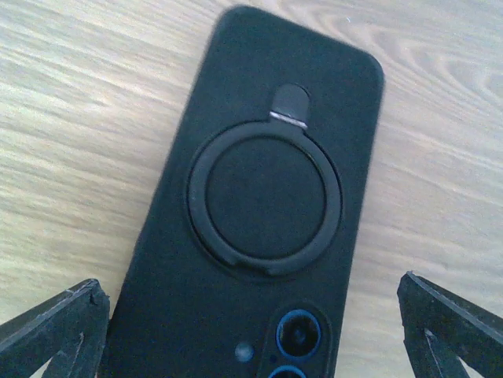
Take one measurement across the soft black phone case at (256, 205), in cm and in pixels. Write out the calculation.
Real size ≈ 7.6 cm
Endpoints: (157, 188), (357, 223)
Size in the image = √((357 − 157)² + (223 − 188)²) = 203 px
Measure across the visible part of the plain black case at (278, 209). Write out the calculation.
Real size ≈ 7.6 cm
Endpoints: (157, 188), (357, 223)
Size in the image = √((357 − 157)² + (223 − 188)²) = 203 px
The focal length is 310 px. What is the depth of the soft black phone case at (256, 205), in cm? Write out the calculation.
Distance = focal length × real size / size in the image = 310 × 7.6 / 203 = 11.6 cm
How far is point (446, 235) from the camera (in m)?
0.136
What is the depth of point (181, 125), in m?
0.112
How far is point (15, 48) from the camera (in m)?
0.112
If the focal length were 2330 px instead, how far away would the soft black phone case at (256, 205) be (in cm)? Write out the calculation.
Distance = focal length × real size / size in the image = 2330 × 7.6 / 203 = 87.2 cm
